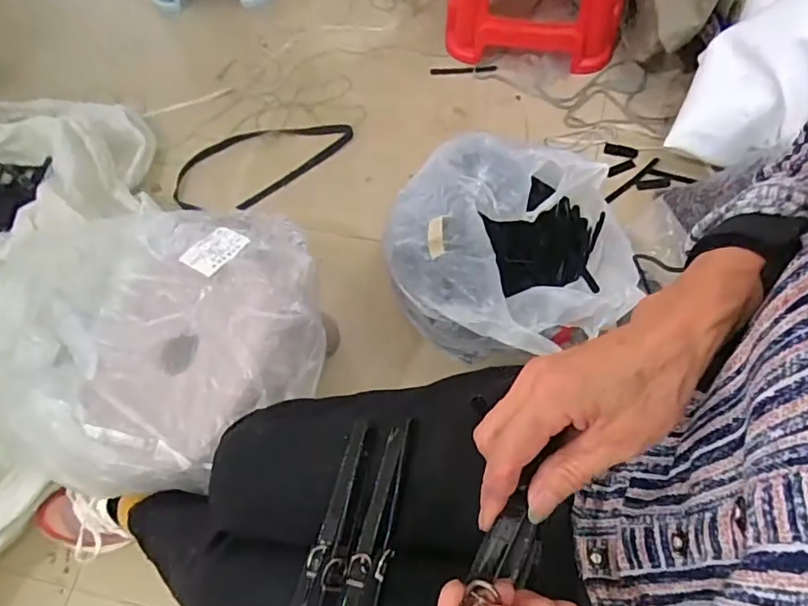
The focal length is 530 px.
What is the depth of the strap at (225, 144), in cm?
93.7
